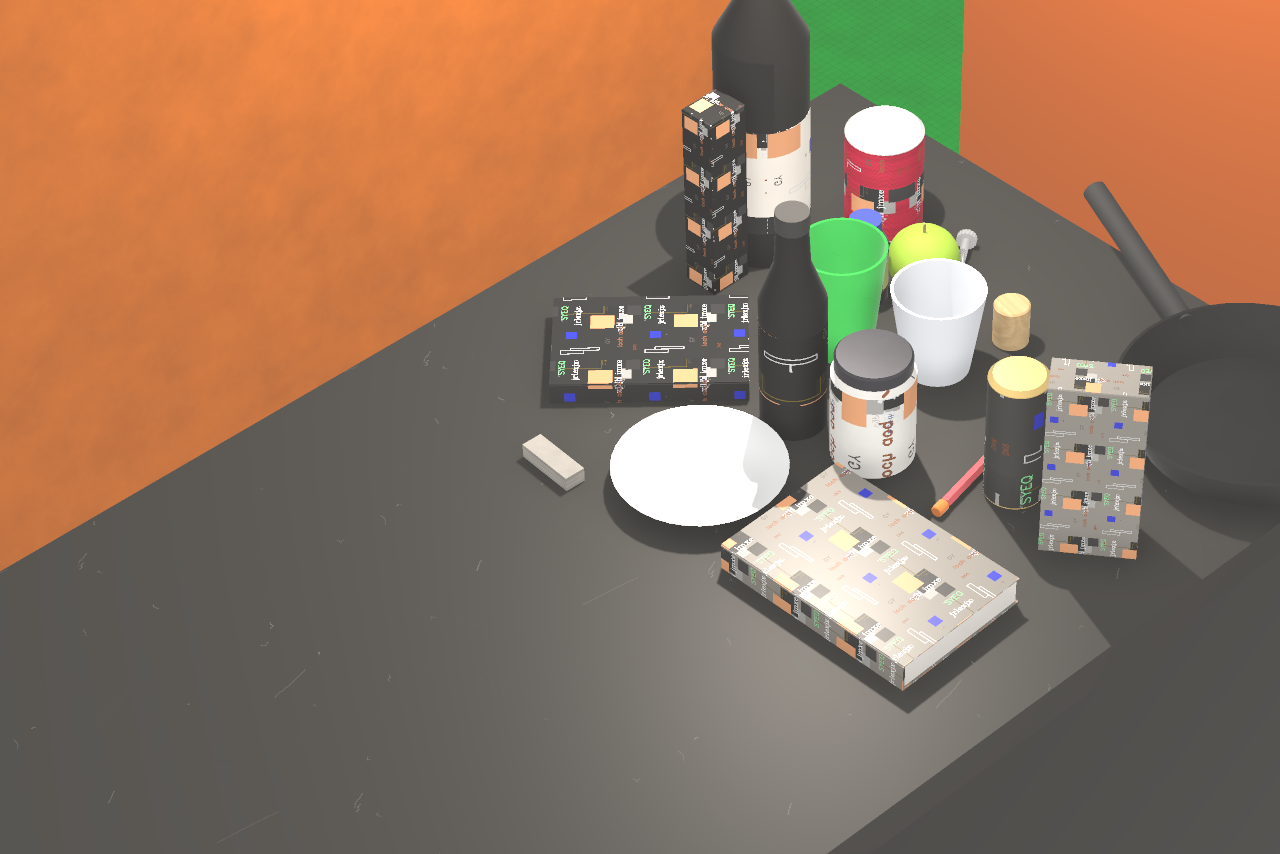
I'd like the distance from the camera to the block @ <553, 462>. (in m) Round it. The camera is 3.0 m from the block @ <553, 462>.
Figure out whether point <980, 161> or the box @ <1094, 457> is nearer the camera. I'd say the box @ <1094, 457>.
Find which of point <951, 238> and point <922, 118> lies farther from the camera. Point <922, 118> sits farther back.
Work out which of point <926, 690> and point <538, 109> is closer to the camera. Point <926, 690> is nearer the lens.
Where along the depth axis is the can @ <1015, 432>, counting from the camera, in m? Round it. It's roughly 2.8 m from the lens.
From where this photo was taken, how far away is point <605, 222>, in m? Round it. Depth: 3.2 m.
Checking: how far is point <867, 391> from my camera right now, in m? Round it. About 2.9 m.
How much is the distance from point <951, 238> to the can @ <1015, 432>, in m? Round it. Looks like 0.3 m.
